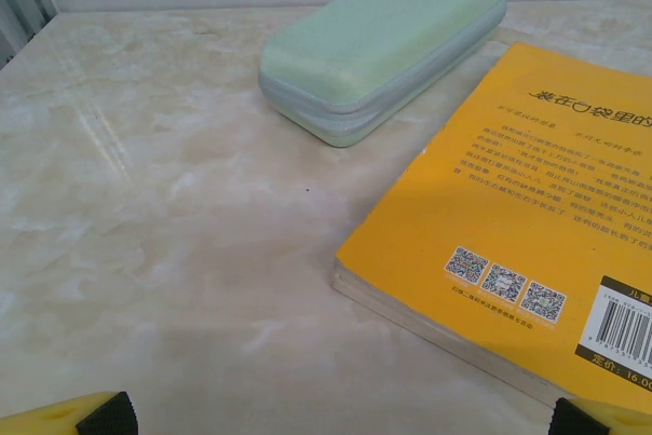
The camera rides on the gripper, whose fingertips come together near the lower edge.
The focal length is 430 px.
To grasp the book @ x=529, y=243, the jaws have to slide right.
The approach-axis offset between the TCP and the book @ x=529, y=243 is 0.089 meters.
From the hand camera's perspective, the book @ x=529, y=243 is offset from the gripper centerline by 0.004 meters up.
